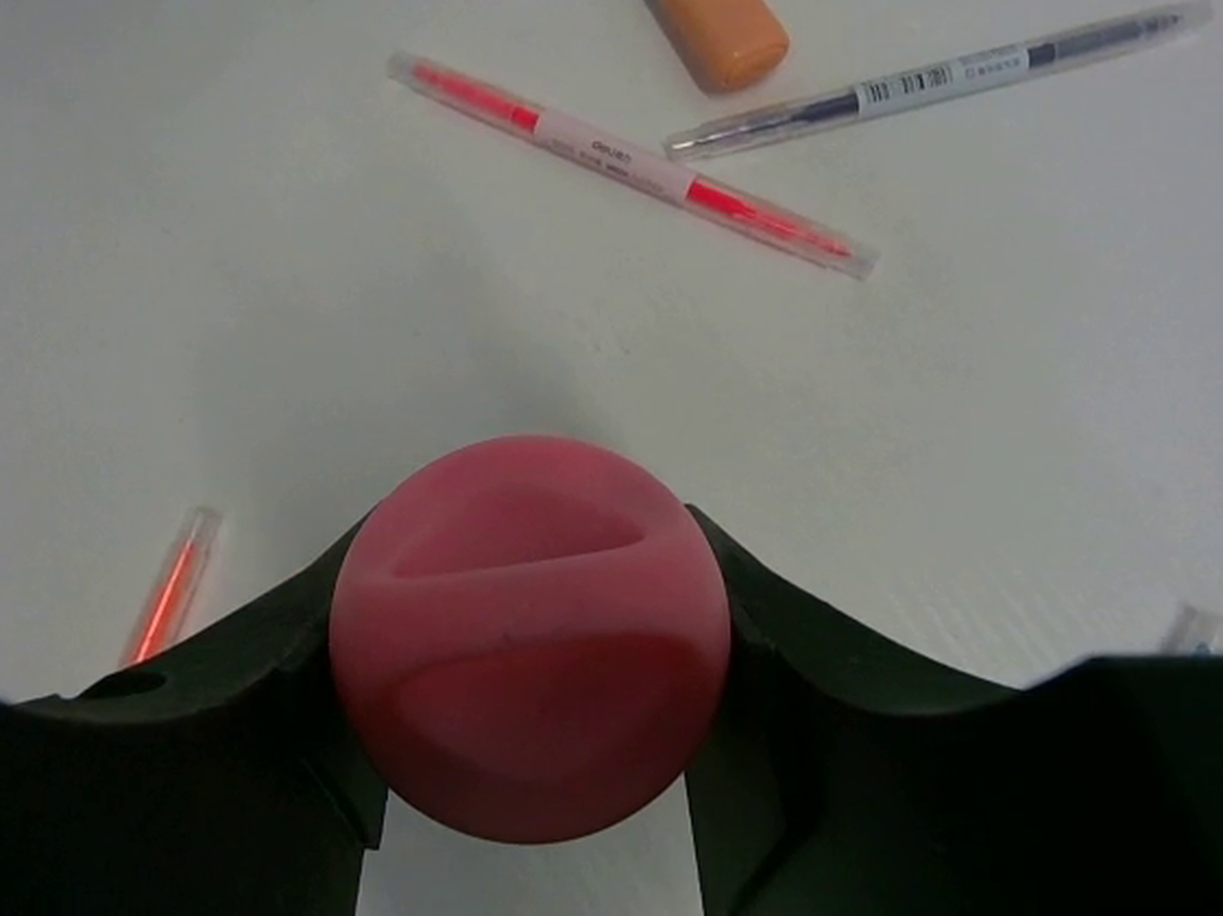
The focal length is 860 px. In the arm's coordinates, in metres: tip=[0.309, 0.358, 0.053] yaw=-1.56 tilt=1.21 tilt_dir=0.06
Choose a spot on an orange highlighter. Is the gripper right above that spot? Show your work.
Orange highlighter: pixel (727, 33)
Going straight down, the gripper lands at: (536, 527)
Offset right in the picture ≈ 0.048 m
Offset up in the picture ≈ 0.146 m
Picture right, in the arm's axes = (cos(yaw), sin(yaw)) = (cos(-1.56), sin(-1.56)) = (0.011, -1.000)
Picture up, in the arm's axes = (-sin(yaw), cos(yaw)) = (1.000, 0.011)
Move = offset right × picture right + offset up × picture up = 0.048 × (0.011, -1.000) + 0.146 × (1.000, 0.011) = (0.147, -0.046) m
Target = tip + move = (0.309, 0.358) + (0.147, -0.046) = (0.456, 0.312) m
Length of the move = √(0.147² + (-0.046)²) = 0.154 m
Lined up (within 0.02 m)? 0.154 ≥ 0.02, so no
